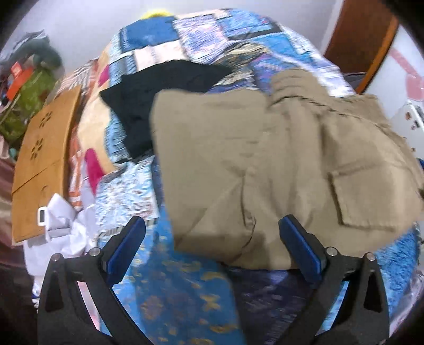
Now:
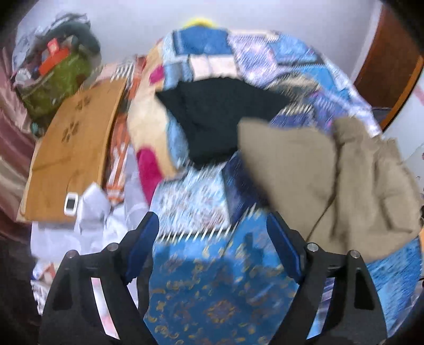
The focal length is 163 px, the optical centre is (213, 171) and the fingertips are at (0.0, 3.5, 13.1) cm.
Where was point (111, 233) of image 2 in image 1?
[76, 237]
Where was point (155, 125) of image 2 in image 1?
[97, 126]
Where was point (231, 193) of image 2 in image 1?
[157, 181]
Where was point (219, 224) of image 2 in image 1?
[148, 216]
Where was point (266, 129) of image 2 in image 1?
[183, 96]
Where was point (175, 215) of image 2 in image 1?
[114, 212]
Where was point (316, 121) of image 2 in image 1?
[256, 84]
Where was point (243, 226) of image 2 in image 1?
[165, 214]
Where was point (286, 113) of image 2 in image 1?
[224, 83]
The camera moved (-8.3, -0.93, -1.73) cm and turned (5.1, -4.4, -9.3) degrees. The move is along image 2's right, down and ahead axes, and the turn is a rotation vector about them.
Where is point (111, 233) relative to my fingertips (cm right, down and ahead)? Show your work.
Match in image 1: (76, 237)
Lens distortion: too large to triangulate
Depth ≈ 23.9 cm
Right of the camera ≈ -18.6 cm
Down from the camera ≈ 11.4 cm
From the fingertips = (right, down, depth) - fingertips = (-18.6, 11.4, 23.9) - (0.0, 3.5, 13.1) = (-18.6, 7.9, 10.8) cm
Between the fingers? no
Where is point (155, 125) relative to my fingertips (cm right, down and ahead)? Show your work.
Match in image 1: (97, 126)
Lens distortion: too large to triangulate
Depth ≈ 31.0 cm
Right of the camera ≈ -11.9 cm
Down from the camera ≈ -9.5 cm
From the fingertips = (right, down, depth) - fingertips = (-11.9, -9.5, 31.0) - (0.0, 3.5, 13.1) = (-11.9, -13.0, 17.9) cm
Between the fingers? no
